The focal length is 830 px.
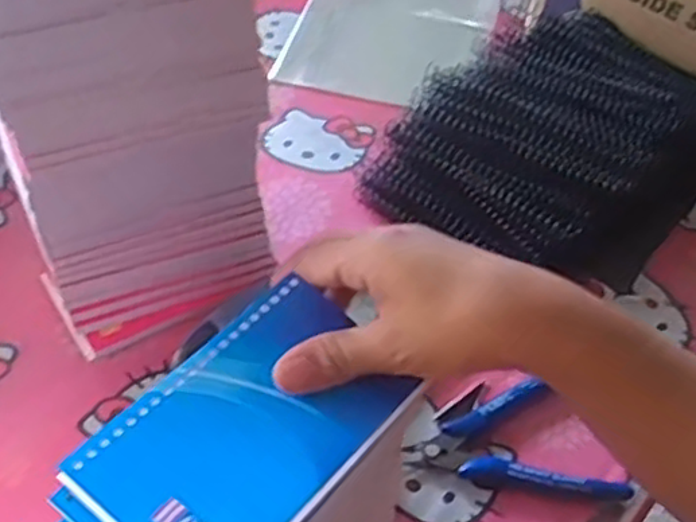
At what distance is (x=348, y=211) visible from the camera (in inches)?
23.93

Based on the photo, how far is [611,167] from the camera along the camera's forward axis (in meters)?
0.549

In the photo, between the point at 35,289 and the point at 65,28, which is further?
the point at 35,289

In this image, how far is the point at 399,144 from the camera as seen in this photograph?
60.5 centimetres

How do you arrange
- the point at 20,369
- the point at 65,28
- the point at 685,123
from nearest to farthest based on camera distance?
the point at 65,28 < the point at 20,369 < the point at 685,123

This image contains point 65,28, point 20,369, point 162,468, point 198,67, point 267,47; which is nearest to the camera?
point 162,468

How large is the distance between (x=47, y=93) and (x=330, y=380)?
0.197 metres

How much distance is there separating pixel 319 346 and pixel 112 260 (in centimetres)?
20.9

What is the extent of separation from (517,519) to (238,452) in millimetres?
184

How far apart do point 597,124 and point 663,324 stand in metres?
0.146

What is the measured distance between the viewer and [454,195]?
0.570 m

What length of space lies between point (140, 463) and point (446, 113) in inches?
14.46

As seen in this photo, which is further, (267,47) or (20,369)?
(267,47)

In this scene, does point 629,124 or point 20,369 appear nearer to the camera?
point 20,369

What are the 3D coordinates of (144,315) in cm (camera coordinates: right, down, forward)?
(-12.5, 3.4, 51.5)

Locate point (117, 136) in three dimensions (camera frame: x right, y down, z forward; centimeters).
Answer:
(-12.0, -6.5, 44.0)

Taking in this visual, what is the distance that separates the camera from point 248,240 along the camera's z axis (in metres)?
0.532

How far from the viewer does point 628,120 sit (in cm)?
57.2

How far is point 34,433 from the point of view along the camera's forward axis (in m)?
0.461

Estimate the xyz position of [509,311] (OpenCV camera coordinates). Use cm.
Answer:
(6.3, 2.0, 31.7)

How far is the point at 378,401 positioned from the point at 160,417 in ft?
0.290

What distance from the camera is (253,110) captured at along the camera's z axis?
461 millimetres

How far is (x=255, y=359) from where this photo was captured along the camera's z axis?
13.95 inches
